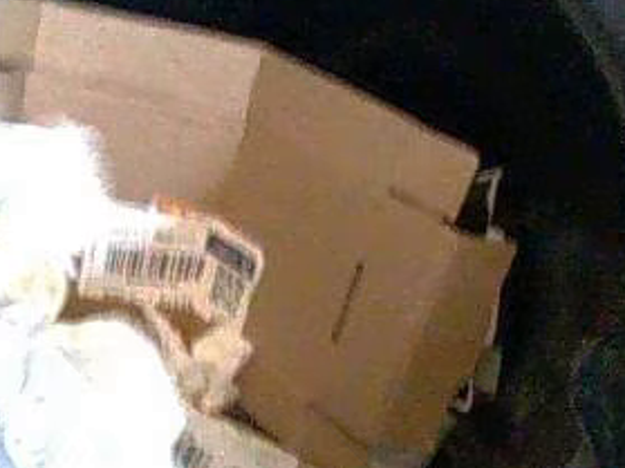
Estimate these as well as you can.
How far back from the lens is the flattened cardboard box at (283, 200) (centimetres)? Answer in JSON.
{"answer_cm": 41.1}
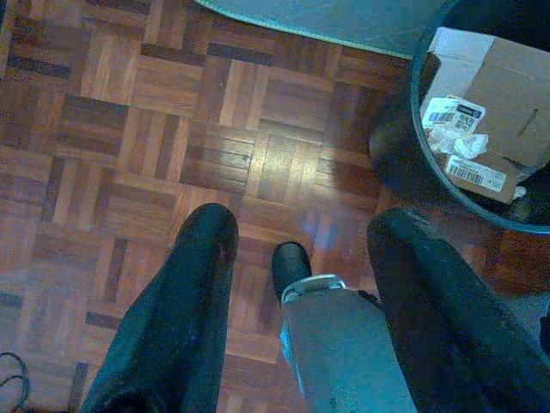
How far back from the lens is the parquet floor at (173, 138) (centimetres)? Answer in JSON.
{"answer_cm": 66.0}
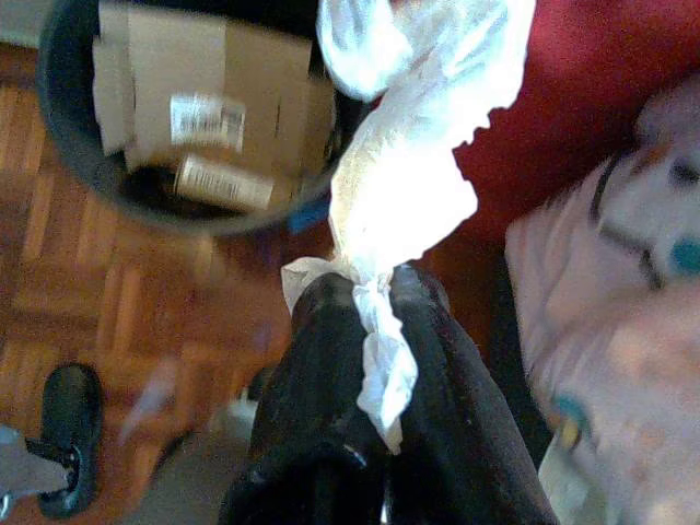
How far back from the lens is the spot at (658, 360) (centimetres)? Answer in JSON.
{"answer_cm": 27.0}
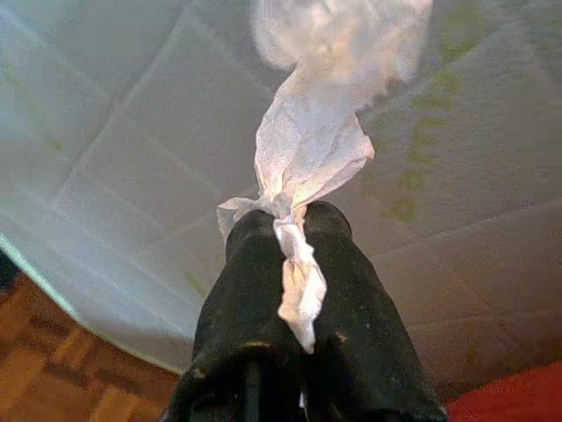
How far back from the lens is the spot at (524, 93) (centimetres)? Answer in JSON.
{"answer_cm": 16.1}
